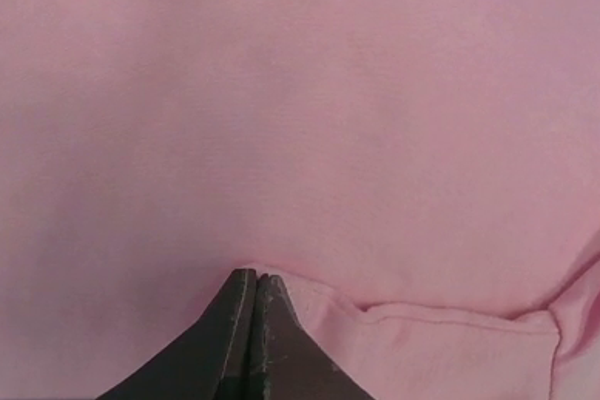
The distance separating the pink cloth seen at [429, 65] from the fingertips is 7.1 centimeters.
